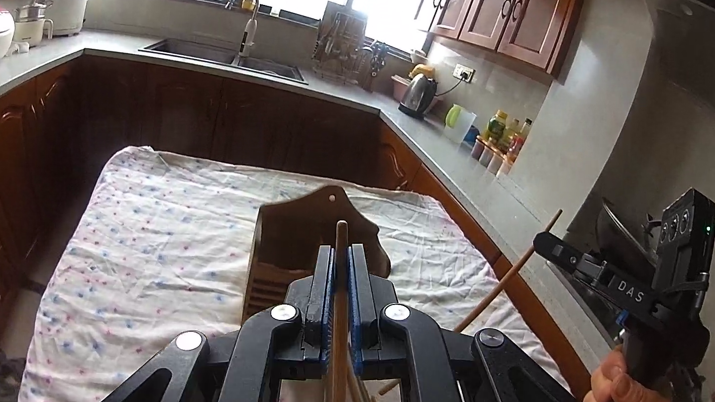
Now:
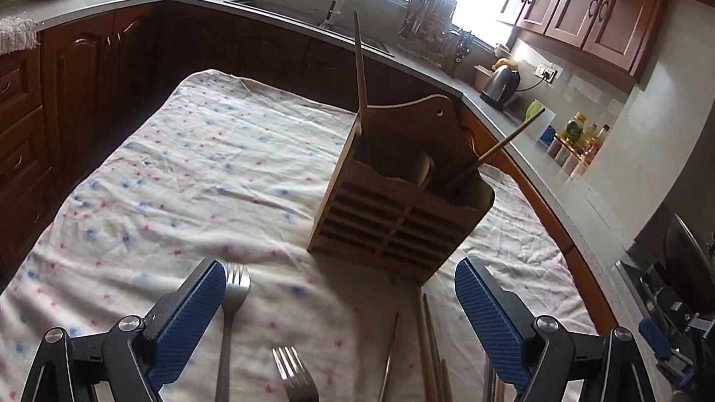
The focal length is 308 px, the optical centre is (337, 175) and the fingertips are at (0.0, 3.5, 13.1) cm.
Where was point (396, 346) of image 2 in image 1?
[328, 394]
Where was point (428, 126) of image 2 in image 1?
[323, 208]
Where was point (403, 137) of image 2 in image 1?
[302, 223]
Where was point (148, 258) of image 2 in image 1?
[117, 360]
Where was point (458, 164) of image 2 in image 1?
[357, 235]
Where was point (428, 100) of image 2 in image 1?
[321, 189]
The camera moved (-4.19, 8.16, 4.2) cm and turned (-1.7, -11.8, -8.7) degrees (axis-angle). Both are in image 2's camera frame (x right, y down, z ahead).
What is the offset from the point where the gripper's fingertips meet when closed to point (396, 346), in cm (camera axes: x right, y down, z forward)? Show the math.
Match in image 1: (328, 394)
Lens distortion: too large to triangulate
Estimated depth ≈ 25.2 cm
Right of the camera ≈ 5.5 cm
Down from the camera ≈ 15.9 cm
Offset = (right, down, depth) − fingertips = (5.5, 15.9, 25.2) − (0.0, 3.5, 13.1) = (5.5, 12.4, 12.1) cm
Between the fingers? no
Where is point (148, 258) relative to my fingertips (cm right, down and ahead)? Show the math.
Match in image 1: (117, 360)
Lens distortion: too large to triangulate
Estimated depth ≈ 22.7 cm
Right of the camera ≈ -16.7 cm
Down from the camera ≈ 7.3 cm
Offset = (right, down, depth) − fingertips = (-16.7, 7.3, 22.7) − (0.0, 3.5, 13.1) = (-16.7, 3.8, 9.6) cm
Between the fingers? no
